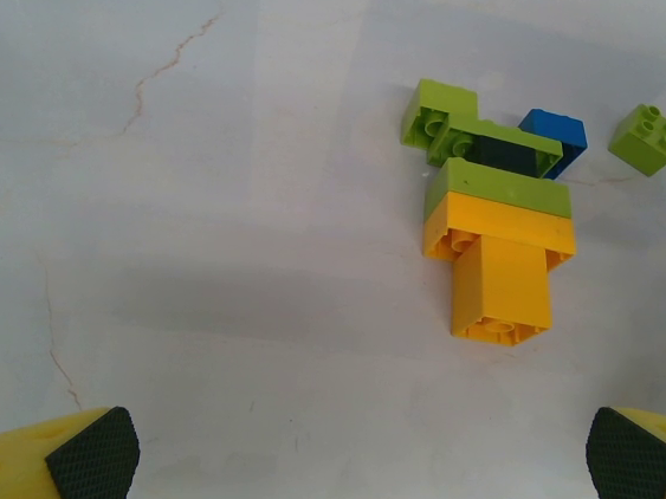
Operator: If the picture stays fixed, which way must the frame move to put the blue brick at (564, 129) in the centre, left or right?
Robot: right
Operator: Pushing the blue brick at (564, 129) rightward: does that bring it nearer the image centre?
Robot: no
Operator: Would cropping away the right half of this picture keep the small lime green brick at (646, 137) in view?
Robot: no
